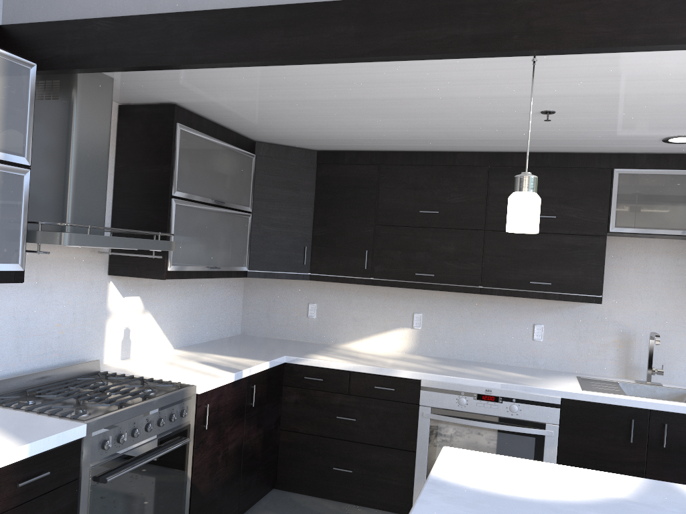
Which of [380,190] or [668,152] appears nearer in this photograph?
[668,152]

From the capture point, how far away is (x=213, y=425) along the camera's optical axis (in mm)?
3020

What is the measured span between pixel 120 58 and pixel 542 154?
8.31 feet

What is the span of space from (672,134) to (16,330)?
3.29m

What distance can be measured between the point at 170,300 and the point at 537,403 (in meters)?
2.29

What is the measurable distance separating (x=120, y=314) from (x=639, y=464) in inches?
116

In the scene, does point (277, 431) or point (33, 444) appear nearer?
point (33, 444)

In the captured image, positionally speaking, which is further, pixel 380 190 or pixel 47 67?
pixel 380 190

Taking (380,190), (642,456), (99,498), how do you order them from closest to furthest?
(99,498)
(642,456)
(380,190)

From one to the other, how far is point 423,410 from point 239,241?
1.55 meters

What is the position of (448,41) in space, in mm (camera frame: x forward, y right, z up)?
(1853, 329, 700)

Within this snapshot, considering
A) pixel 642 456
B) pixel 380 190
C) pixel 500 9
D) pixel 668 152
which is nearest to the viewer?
pixel 500 9

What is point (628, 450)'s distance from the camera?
10.6 feet

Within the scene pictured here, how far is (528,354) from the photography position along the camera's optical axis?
13.2 ft

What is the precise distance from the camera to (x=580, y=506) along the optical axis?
4.90 ft

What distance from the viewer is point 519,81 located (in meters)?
2.35

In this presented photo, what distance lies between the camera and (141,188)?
3109mm

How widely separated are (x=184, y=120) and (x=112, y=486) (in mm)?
1832

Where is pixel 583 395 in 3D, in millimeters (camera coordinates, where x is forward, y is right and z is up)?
(3285, 1332, -718)

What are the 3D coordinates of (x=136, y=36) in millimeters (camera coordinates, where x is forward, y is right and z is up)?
(2206, -765, 854)

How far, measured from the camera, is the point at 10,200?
2.13 metres

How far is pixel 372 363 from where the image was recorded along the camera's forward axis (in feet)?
12.3

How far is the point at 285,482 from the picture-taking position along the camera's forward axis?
3830 millimetres
